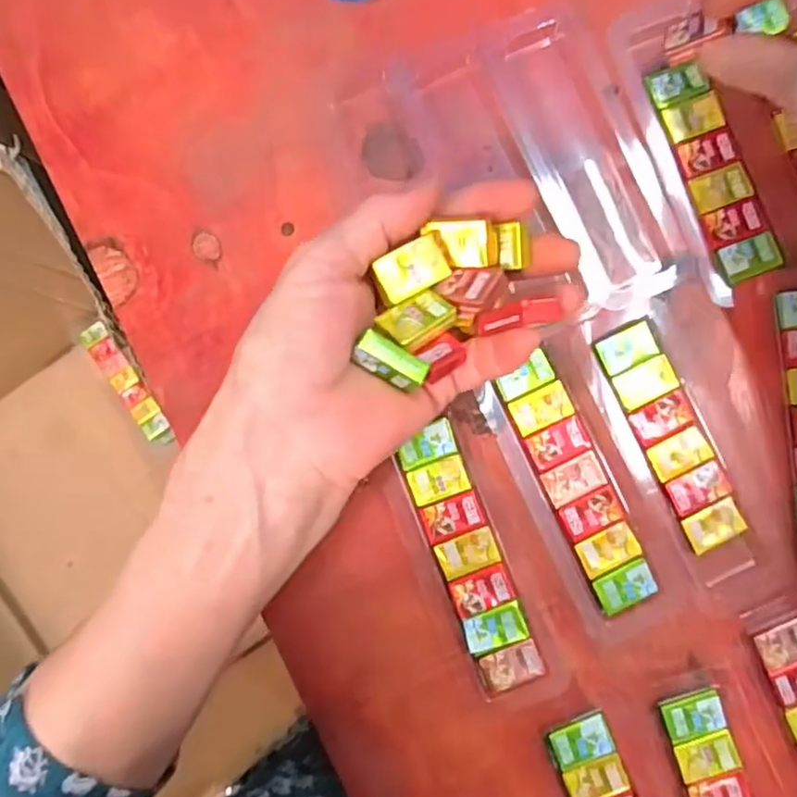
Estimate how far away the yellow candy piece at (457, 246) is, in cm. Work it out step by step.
Opposite edges: (420, 234), (496, 234)
Physical size ≈ 2.7 cm
Size in the image = 496 - 420 = 76 px
Focal length ≈ 660 px
Depth = focal length * physical size / size in the image = 660 * 2.7 / 76 = 23.4 cm
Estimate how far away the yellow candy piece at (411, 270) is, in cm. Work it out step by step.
Opposite edges: (375, 287), (444, 252)
Physical size ≈ 2.7 cm
Size in the image = sqrt((444 - 375)^2 + (287 - 252)^2) = 77 px
Depth = focal length * physical size / size in the image = 660 * 2.7 / 77 = 23.1 cm
